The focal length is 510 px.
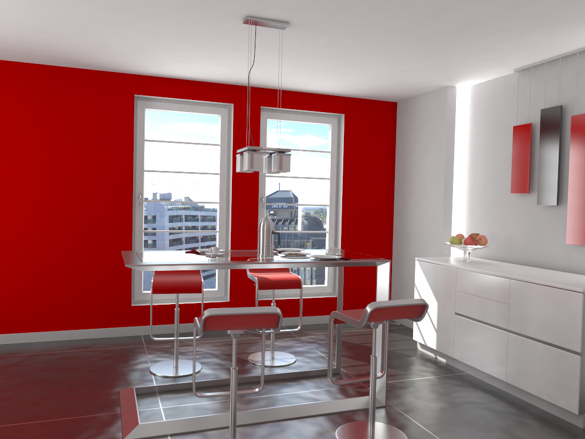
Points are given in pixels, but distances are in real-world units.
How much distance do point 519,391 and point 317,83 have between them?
3348 mm

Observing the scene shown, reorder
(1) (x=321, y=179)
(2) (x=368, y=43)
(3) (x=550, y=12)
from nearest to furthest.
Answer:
(3) (x=550, y=12) < (2) (x=368, y=43) < (1) (x=321, y=179)

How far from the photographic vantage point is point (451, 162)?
520 cm

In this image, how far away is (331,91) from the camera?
18.3 ft

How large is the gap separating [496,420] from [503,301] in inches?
34.5

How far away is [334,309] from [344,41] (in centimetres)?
313

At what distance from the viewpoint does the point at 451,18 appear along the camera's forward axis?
3321mm

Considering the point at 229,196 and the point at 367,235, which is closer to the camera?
the point at 229,196

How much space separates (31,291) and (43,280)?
14 cm

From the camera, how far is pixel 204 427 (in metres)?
3.03

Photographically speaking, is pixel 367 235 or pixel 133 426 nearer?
pixel 133 426

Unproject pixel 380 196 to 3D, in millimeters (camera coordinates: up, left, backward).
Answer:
(274, -1047, -6008)

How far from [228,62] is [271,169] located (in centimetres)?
146

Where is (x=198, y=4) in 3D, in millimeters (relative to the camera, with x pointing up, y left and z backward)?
(1352, 591, -3185)

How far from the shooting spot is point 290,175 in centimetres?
574

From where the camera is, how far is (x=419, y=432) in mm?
3058

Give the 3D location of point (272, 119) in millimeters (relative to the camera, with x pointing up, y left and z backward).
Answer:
(1112, 219, -5621)

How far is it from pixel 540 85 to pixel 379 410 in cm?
300

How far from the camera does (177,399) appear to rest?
11.4 ft

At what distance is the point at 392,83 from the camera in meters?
5.11

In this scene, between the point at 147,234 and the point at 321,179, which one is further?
the point at 321,179

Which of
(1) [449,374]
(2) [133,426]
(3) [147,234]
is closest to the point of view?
(2) [133,426]

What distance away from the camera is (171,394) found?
11.7ft
